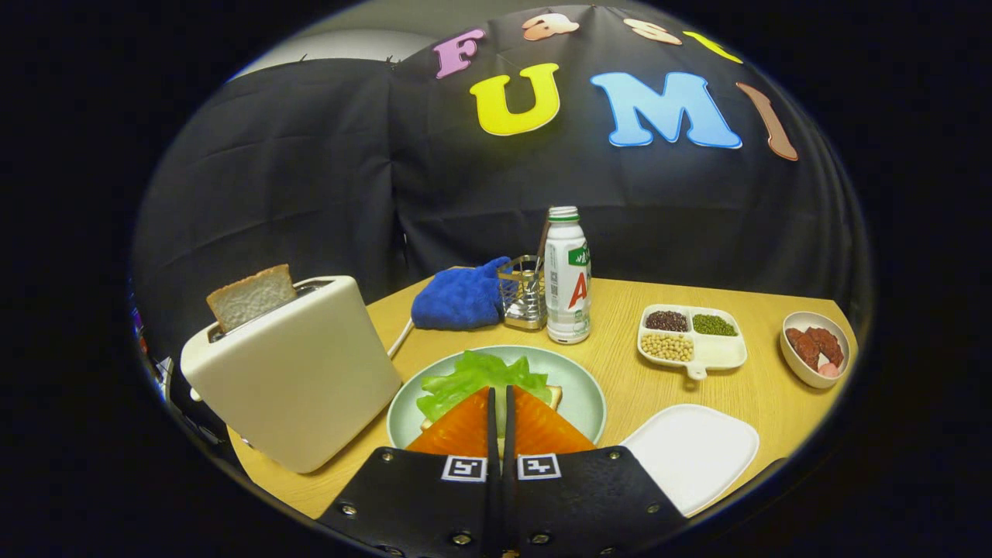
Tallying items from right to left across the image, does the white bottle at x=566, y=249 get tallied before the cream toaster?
Yes
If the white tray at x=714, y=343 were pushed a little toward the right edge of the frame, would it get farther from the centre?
Yes
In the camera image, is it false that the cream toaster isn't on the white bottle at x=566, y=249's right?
No
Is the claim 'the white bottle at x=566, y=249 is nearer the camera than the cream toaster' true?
No
